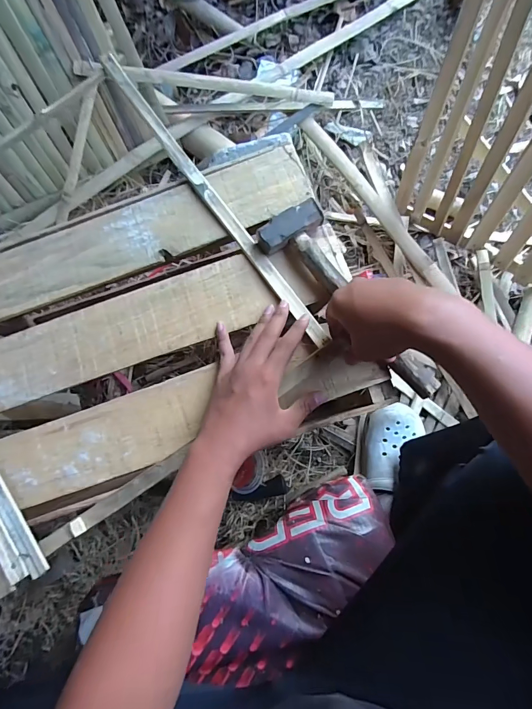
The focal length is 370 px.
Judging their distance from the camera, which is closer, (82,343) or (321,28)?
(82,343)

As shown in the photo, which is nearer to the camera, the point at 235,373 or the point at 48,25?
the point at 235,373

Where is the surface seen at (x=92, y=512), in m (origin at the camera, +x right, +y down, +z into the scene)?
(-0.199, 0.181, 0.420)

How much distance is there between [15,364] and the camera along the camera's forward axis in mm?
470

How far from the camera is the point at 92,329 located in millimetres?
466

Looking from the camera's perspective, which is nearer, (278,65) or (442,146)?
(442,146)

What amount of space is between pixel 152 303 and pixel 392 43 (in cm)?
93.6

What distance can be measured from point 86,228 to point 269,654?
602 mm

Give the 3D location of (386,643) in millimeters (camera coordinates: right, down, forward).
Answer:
(136, 325, 412)

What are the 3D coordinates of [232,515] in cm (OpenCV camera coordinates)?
(-6.2, 29.9, 68.0)

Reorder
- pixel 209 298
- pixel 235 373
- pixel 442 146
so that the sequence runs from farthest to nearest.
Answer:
1. pixel 442 146
2. pixel 209 298
3. pixel 235 373

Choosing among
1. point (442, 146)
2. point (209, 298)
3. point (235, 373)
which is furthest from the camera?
point (442, 146)

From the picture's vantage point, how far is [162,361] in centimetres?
80.1

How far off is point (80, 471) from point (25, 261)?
0.941ft

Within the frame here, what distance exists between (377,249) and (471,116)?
0.899ft

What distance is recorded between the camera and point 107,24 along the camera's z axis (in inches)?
27.37

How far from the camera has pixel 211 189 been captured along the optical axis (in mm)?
476

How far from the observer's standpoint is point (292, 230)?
433mm

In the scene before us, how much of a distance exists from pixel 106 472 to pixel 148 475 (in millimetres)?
59

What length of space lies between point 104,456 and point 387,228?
0.67m

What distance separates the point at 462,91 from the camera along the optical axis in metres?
0.58

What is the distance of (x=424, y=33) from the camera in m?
0.89

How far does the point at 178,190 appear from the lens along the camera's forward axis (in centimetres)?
48.9
